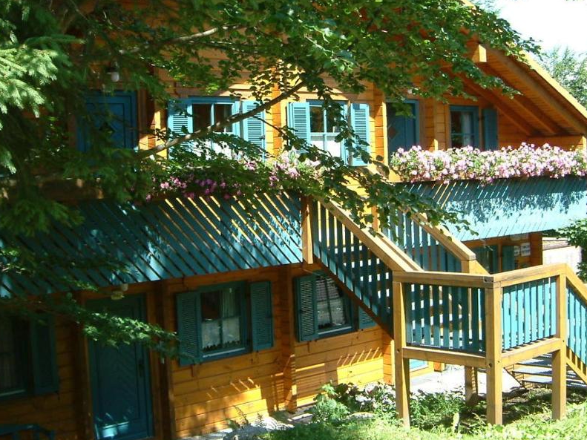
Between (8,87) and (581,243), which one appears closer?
(8,87)

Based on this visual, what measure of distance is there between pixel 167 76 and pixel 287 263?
3.31 m

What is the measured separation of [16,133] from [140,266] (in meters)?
3.58

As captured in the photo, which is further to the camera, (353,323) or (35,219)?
(353,323)

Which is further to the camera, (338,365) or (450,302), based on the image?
(338,365)

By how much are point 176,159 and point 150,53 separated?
1697mm

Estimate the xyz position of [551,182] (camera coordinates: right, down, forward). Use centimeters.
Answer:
(496, -71, 1562)

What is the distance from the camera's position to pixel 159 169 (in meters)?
9.12

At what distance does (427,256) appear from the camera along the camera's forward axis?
12047 mm

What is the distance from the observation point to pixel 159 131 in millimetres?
9266

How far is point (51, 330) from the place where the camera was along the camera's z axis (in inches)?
437

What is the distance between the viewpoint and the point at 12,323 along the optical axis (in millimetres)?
10935

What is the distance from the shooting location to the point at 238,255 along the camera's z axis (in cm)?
1111

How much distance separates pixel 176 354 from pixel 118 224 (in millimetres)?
2105

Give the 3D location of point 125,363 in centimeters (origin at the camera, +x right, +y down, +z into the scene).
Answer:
(-245, 210, 1215)

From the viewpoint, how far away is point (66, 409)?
11.3 metres

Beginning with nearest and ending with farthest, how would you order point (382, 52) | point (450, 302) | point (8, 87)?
point (8, 87) < point (382, 52) < point (450, 302)

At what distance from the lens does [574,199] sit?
16279 mm

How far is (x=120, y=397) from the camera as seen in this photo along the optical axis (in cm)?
1204

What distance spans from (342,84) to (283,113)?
4.85 m

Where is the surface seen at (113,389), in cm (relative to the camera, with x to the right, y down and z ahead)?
(-258, 244, 1200)

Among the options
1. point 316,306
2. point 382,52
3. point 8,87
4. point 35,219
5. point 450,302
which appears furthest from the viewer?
point 316,306

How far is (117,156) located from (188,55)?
2724mm
